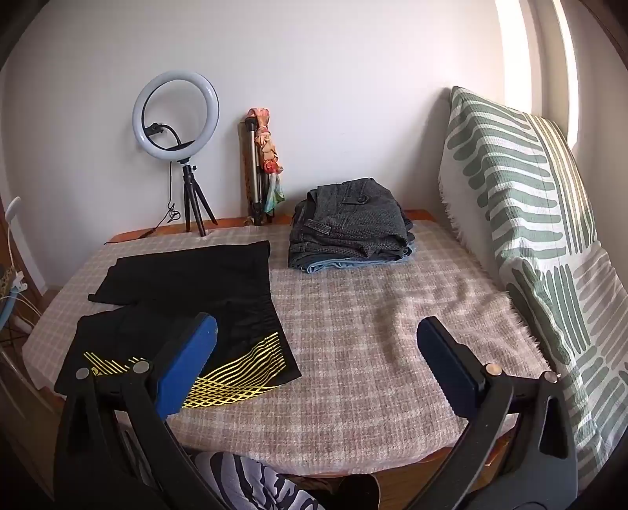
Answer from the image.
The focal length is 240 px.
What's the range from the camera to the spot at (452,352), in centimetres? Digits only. 7.4
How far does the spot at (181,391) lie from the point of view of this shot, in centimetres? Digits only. 6.7
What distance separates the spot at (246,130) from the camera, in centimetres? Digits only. 55.4
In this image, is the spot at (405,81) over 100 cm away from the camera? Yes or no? no
